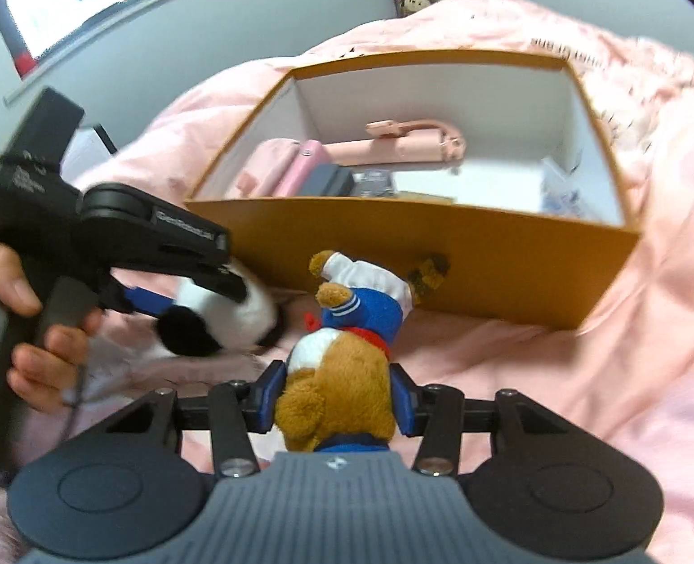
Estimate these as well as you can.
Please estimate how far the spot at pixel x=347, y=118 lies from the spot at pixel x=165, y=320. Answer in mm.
302 millimeters.
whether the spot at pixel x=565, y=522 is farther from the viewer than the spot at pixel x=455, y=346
No.
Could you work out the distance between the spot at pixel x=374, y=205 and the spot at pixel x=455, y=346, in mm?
119 millimeters.
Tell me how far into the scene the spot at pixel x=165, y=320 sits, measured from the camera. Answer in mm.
216 millimeters.
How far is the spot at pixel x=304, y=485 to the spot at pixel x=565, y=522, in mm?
46 millimeters.
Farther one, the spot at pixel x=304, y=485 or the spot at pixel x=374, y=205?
The spot at pixel x=374, y=205.
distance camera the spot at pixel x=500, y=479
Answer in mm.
49 millimeters.
